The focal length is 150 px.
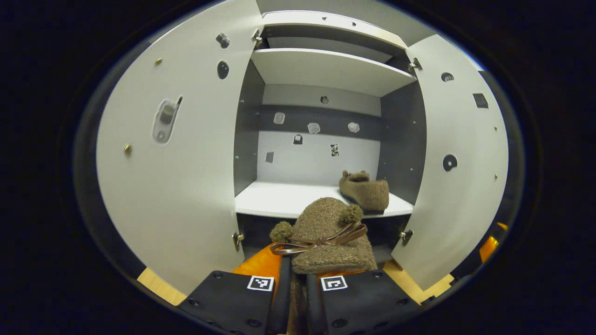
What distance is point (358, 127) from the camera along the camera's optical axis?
1.862ft

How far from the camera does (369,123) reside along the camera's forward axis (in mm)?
564

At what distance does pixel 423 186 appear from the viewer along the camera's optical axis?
1.004 ft

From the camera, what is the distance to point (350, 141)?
1.905 feet

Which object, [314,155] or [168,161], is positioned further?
[314,155]

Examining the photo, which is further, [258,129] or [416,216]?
[258,129]

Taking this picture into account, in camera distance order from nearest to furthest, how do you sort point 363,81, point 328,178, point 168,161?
point 168,161, point 363,81, point 328,178

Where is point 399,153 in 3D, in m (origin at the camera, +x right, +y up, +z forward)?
(0.362, 0.064, 0.437)

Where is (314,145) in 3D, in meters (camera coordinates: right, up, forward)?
(0.069, 0.109, 0.580)

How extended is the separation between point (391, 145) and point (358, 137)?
149 millimetres

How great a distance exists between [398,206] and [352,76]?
0.502m

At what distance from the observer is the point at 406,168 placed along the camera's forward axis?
39.3 cm

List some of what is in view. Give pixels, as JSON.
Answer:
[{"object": "brown fuzzy shoe", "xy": [326, 228]}]

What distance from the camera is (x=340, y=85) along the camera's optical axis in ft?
1.621

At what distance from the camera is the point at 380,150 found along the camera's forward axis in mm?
563

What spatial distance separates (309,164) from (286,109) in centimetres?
26.7

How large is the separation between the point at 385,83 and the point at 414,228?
1.828ft

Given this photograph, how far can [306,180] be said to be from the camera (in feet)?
2.007
